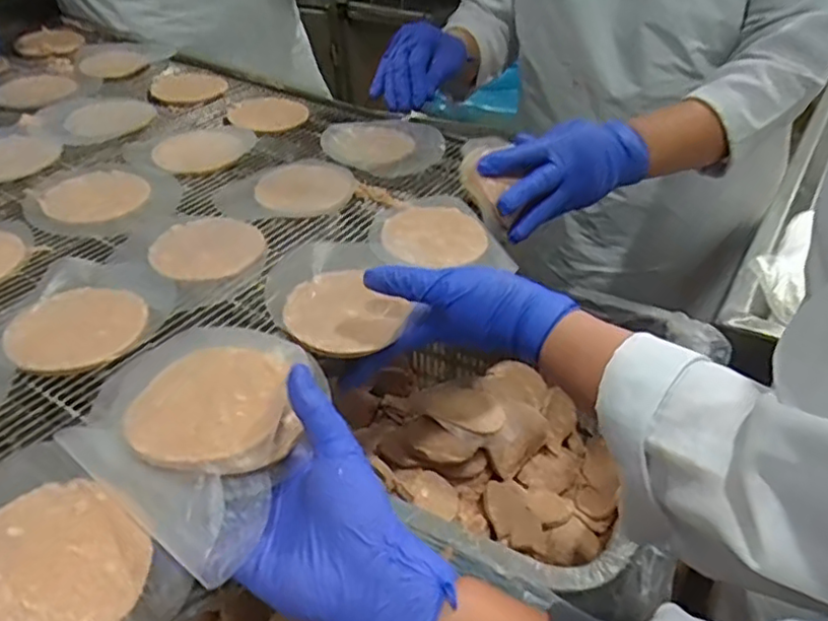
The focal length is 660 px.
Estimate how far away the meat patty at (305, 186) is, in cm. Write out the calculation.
Edge pixels: (253, 189), (355, 189)
Real size: about 9.1 cm
Size in pixels = 355 - 253 = 102 px
Distance = focal length * real size / size in pixels = 660 * 9.1 / 102 = 58.9 cm
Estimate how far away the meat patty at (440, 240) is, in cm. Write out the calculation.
Edge pixels: (380, 237), (488, 238)
Real size: about 8.8 cm
Size in pixels = sqrt((488 - 380)^2 + (238 - 237)^2) = 108 px
Distance = focal length * real size / size in pixels = 660 * 8.8 / 108 = 53.8 cm
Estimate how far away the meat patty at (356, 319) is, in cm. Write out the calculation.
Edge pixels: (281, 310), (414, 310)
Real size: about 9.2 cm
Size in pixels = 414 - 281 = 133 px
Distance = focal length * real size / size in pixels = 660 * 9.2 / 133 = 45.7 cm
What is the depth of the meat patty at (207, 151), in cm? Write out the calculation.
Edge pixels: (151, 156), (251, 146)
Real size: about 9.9 cm
Size in pixels = sqrt((251 - 151)^2 + (156 - 146)^2) = 100 px
Distance = focal length * real size / size in pixels = 660 * 9.9 / 100 = 65.3 cm
